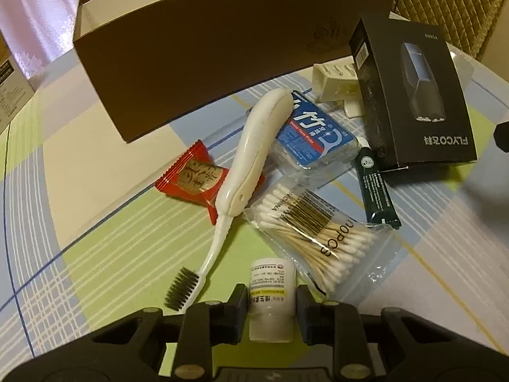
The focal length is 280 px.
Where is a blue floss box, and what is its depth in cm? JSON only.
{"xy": [313, 135], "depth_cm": 20.1}
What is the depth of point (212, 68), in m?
0.228
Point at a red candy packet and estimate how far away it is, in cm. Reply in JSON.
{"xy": [192, 177], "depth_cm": 19.4}
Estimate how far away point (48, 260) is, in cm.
18.9
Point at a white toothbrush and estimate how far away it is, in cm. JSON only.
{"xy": [252, 146], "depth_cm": 18.4}
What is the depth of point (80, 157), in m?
0.238
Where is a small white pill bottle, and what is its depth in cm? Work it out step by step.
Location: (271, 283)
Edge pixels: (272, 343), (273, 258)
Size in the image = √((273 − 272)² + (343 − 258)²) = 85 px
Real size ≈ 4.6 cm
Distance = focal length × real size ÷ size in the image = 280 × 4.6 ÷ 85 = 15.2 cm
